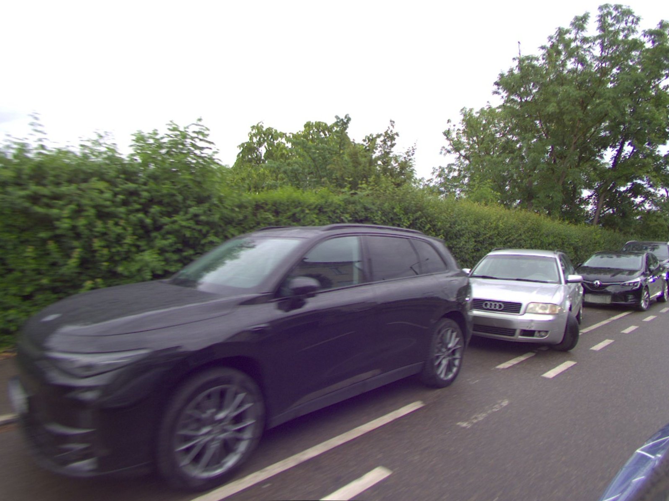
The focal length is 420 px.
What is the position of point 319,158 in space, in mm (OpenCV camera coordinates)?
(-507, -2860, 13315)

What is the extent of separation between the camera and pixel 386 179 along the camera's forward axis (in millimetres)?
11557

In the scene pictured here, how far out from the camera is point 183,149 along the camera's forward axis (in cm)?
664

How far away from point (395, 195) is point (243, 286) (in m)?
8.39

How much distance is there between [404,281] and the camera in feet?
13.4

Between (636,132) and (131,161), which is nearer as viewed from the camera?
(131,161)

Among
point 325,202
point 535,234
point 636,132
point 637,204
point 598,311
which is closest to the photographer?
point 325,202

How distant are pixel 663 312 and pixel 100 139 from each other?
12321 millimetres

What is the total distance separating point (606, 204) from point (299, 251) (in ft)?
95.1

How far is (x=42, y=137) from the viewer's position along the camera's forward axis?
499 centimetres

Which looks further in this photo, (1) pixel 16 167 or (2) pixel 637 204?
(2) pixel 637 204

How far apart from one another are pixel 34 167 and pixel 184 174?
1855mm

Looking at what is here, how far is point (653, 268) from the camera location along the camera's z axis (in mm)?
11174

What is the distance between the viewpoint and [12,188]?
489cm

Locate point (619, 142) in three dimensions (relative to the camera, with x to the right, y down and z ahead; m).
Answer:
(15.95, -5.83, 23.94)

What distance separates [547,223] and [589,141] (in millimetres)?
11309

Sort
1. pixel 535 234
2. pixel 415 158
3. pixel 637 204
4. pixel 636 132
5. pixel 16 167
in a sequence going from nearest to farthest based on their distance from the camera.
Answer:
pixel 16 167
pixel 415 158
pixel 535 234
pixel 636 132
pixel 637 204

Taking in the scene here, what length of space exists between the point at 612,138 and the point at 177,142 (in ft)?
83.9

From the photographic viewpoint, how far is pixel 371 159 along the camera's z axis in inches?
463

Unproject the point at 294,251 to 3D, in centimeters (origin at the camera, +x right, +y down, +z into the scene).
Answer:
(-32, 1, 327)

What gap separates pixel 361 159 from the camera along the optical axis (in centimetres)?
1203

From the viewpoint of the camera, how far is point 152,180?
19.5ft
